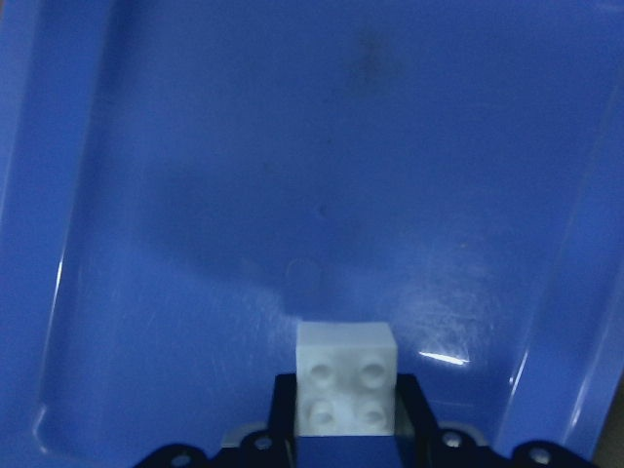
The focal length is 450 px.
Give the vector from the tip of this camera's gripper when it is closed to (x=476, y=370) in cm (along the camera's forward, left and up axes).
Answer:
(4.6, -6.2, -0.5)

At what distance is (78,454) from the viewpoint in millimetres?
213

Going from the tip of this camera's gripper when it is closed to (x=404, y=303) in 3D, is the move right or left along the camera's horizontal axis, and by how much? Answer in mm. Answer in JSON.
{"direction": "right", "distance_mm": 28}

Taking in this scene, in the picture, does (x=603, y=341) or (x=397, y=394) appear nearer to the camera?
(x=397, y=394)

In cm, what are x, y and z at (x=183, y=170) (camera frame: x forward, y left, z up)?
(19.5, 5.7, 2.7)

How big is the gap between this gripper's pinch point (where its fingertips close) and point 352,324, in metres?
0.03

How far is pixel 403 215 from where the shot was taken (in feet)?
0.64

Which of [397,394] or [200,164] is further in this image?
[200,164]

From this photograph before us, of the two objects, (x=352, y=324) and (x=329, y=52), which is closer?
(x=352, y=324)

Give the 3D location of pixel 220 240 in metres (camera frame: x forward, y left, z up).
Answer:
(0.199, 0.042, -0.003)

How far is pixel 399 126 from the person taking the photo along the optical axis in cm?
19.1

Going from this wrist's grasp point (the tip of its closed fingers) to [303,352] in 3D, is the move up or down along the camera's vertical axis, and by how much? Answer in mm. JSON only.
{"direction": "up", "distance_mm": 20}

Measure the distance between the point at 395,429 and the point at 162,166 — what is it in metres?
0.14

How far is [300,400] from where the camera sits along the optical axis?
14.5cm

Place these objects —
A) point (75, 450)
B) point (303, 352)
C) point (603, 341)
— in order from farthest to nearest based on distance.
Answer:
point (75, 450), point (603, 341), point (303, 352)

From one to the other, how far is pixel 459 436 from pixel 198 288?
12.8cm

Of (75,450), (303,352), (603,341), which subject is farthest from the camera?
(75,450)

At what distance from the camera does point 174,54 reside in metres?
0.19

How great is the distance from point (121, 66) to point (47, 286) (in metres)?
0.10

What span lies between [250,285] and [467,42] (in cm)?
13.9

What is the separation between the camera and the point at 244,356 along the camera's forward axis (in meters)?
0.21

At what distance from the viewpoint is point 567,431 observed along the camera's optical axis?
0.622ft

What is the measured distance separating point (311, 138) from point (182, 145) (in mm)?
55

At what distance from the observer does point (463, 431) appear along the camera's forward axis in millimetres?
117

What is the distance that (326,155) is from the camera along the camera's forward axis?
7.60 inches

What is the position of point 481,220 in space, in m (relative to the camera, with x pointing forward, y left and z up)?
(0.197, -0.072, 0.005)

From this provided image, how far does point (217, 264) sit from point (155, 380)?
63 millimetres
